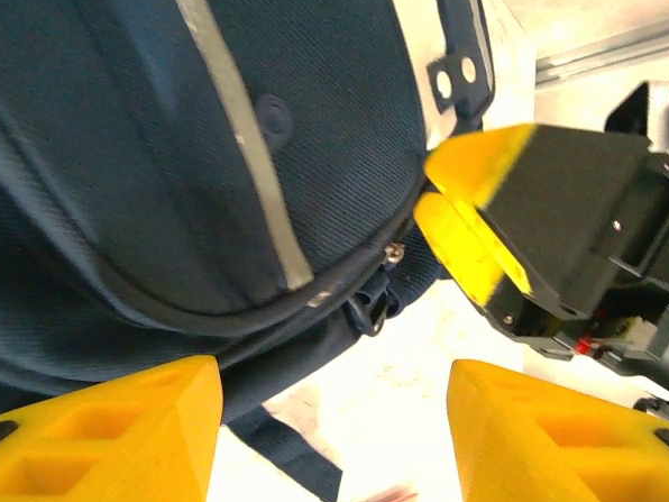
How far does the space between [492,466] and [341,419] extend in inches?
10.36

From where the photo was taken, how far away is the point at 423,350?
0.402 m

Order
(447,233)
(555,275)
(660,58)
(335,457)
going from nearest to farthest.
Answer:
(555,275)
(447,233)
(335,457)
(660,58)

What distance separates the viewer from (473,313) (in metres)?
0.476

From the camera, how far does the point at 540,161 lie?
14.2 centimetres

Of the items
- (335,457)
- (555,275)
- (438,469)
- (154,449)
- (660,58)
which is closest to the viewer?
(154,449)

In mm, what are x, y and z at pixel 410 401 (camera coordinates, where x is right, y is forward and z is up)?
(66, 385, -131)

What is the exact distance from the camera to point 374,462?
346 millimetres

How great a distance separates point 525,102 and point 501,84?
9.0 centimetres

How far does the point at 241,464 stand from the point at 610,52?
693mm

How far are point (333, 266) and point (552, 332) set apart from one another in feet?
0.297

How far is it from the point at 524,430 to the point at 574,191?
100 mm

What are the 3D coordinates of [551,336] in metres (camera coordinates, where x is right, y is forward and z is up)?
(0.084, 0.171, -0.033)

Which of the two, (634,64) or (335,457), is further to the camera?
(634,64)

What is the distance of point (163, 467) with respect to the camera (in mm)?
66

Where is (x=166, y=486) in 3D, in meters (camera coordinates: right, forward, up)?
(-0.026, 0.068, -0.036)

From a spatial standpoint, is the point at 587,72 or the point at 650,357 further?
the point at 587,72

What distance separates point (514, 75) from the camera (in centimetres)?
58.3

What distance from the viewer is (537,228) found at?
0.455ft

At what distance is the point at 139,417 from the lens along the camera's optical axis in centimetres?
6.7

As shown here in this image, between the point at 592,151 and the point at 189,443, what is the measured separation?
14.2 centimetres

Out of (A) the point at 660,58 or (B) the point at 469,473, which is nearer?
(B) the point at 469,473

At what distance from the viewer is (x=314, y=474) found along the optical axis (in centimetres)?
29.3
